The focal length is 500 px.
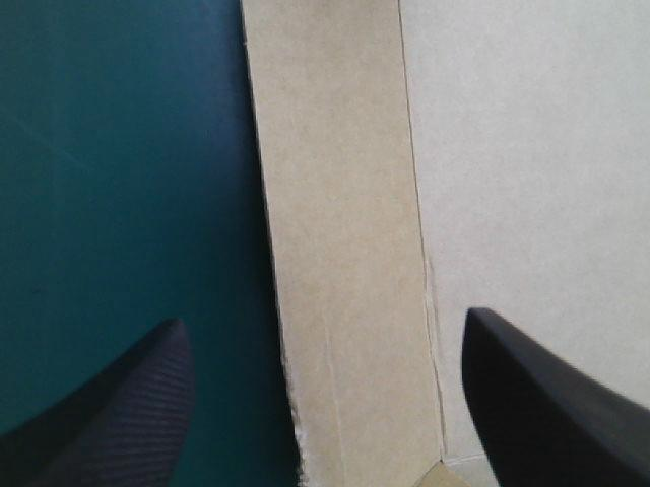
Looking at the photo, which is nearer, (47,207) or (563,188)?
(47,207)

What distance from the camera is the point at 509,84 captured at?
0.867ft

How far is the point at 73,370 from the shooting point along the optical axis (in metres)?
0.243

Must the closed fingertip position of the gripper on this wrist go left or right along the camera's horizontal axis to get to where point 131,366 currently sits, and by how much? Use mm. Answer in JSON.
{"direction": "left", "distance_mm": 36}

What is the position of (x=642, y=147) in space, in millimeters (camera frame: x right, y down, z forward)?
(176, -39, 278)

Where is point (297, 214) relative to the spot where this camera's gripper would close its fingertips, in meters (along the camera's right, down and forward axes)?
(-0.013, -0.033, 0.132)

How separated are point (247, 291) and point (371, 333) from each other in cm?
6.8

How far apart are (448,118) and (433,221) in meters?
0.054

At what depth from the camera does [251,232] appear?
0.250 m

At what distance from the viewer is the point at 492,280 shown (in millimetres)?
271

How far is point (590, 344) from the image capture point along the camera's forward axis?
282mm

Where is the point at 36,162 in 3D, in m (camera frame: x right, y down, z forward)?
(-0.131, -0.026, 0.234)

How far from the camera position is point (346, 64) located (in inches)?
9.89

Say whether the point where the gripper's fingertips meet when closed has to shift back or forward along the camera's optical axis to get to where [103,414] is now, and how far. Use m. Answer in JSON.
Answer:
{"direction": "back", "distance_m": 0.042}

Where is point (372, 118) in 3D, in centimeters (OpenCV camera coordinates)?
(2.6, -5.1, 25.5)

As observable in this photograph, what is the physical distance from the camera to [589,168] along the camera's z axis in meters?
0.274

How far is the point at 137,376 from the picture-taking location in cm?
8.9

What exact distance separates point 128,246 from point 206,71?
0.092 m

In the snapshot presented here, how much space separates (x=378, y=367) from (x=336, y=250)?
0.218 feet

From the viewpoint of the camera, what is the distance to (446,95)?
26.0 cm

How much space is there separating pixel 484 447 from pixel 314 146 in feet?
0.561

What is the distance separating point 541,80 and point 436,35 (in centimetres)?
6.2

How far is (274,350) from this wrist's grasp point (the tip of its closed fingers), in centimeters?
14.3
